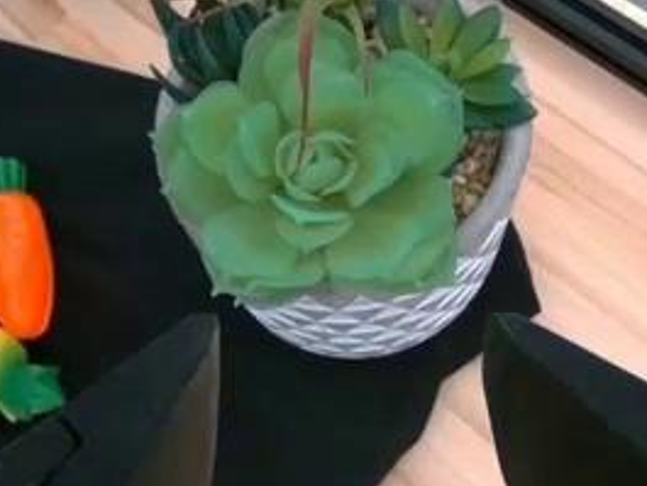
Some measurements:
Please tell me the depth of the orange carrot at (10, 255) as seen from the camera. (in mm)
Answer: 378 millimeters from the camera.
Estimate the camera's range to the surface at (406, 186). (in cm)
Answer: Depth: 24.5 centimeters.
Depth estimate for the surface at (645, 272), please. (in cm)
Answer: 38.8 centimeters.
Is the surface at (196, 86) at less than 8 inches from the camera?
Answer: No.
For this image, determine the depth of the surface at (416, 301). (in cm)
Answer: Roughly 29.3 centimeters.
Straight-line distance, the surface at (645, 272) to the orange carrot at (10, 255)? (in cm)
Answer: Somewhere around 30.6 centimeters.
